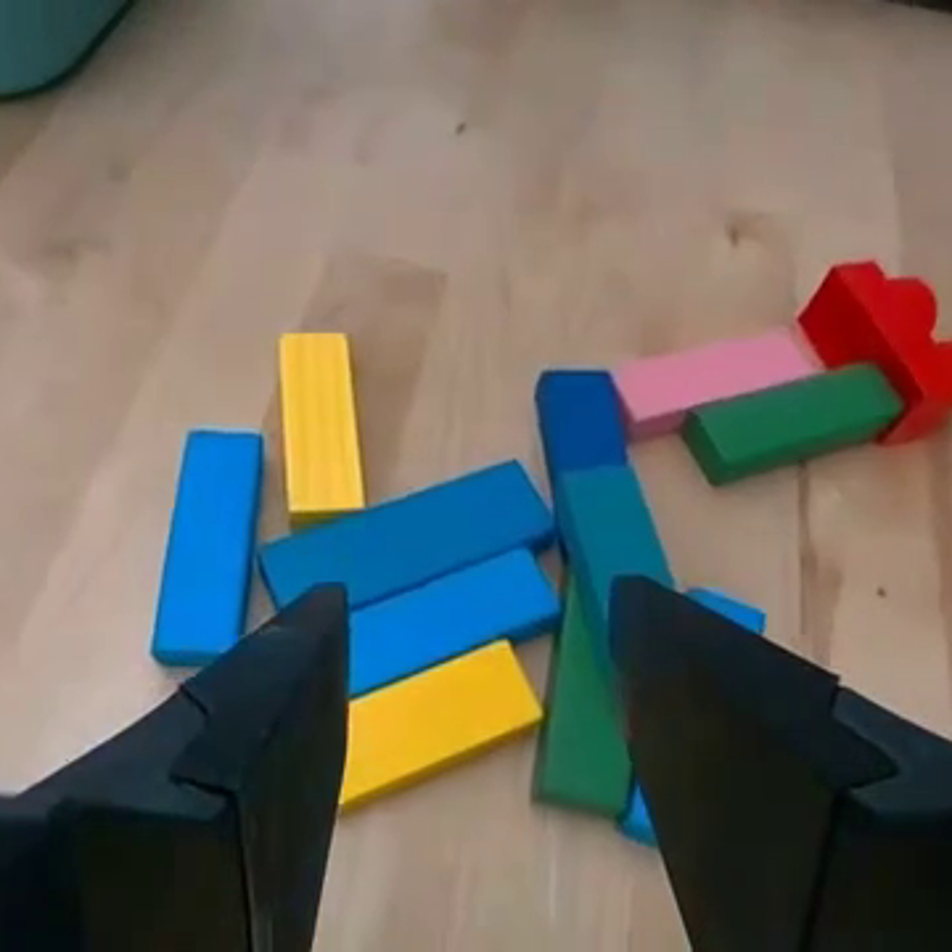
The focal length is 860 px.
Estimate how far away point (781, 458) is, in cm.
29.4
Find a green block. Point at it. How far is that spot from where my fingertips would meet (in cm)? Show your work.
Where the fingertips would meet: pixel (472, 634), depth ≈ 11.0 cm
Green block: pixel (818, 413), depth ≈ 29.6 cm
Ahead = object depth - fingertip depth = 29.6 - 11.0 = 18.6 cm
Right of the fingertips ≈ 13.7 cm
Down from the fingertips ≈ -4.3 cm
Straight-line distance = √(ahead² + right² + down²) = √(18.6² + 13.7² + (-4.3)²) = 23.5 cm
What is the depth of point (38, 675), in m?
0.246
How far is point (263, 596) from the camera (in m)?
0.262
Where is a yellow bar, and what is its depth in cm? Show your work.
Location: (466, 704)
Edge pixels: (407, 680), (444, 765)
Size in the image = √((444 - 407)² + (765 - 680)²) = 93 px
Actual size ≈ 2.5 cm
Depth = focal length · actual size / size in the image = 860 · 2.5 / 93 = 23.1 cm
